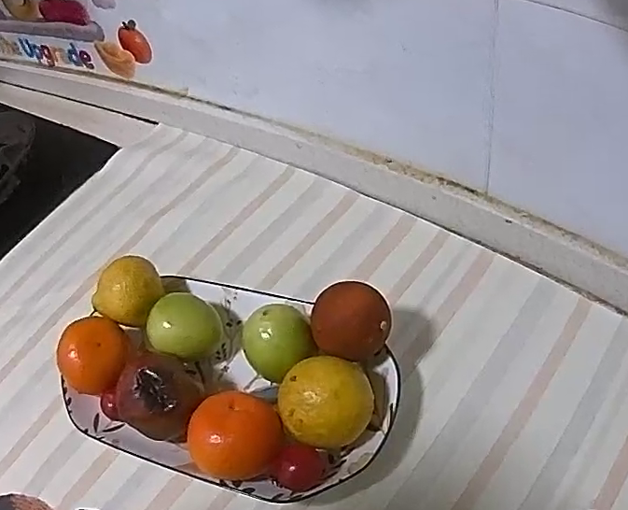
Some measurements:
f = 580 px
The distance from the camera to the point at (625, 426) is 0.366 meters.
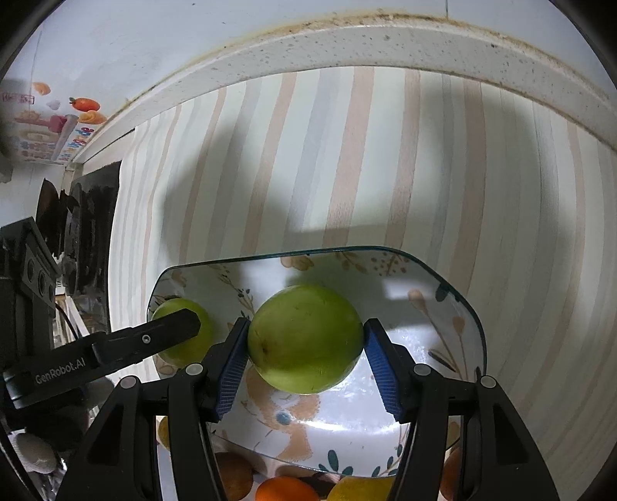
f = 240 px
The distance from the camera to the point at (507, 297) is 0.104 meters.
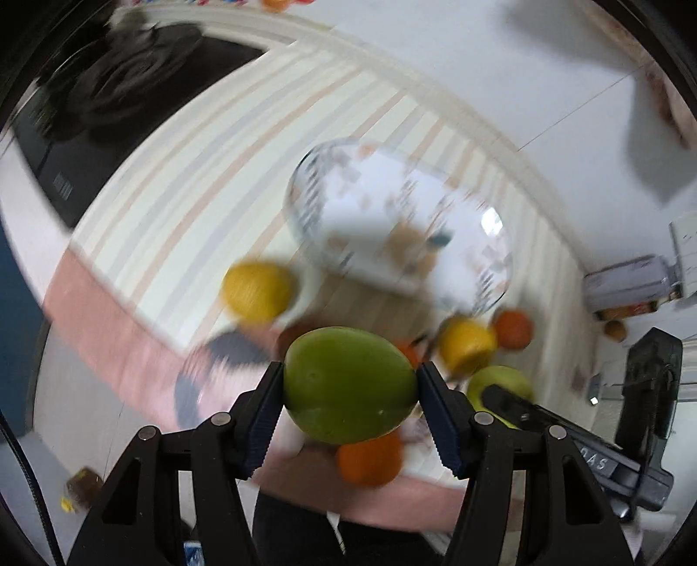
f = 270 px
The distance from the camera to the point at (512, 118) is 0.283 meters.
